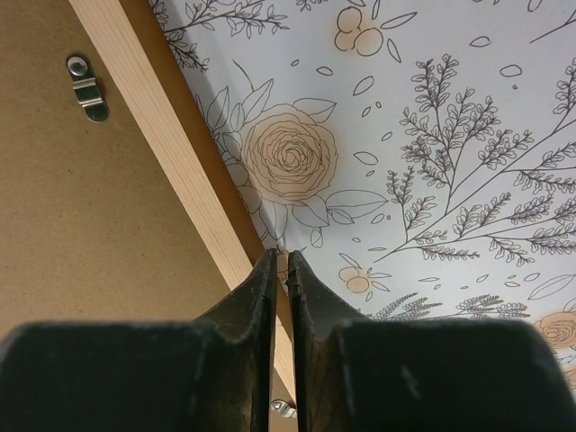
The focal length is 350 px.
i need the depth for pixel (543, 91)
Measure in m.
0.122
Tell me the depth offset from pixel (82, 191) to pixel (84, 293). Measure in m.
0.030
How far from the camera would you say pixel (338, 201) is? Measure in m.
0.151
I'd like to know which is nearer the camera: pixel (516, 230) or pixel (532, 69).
pixel (532, 69)
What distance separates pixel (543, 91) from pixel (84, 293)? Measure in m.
0.216
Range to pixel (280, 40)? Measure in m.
0.123
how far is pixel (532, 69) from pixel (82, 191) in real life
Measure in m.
0.176
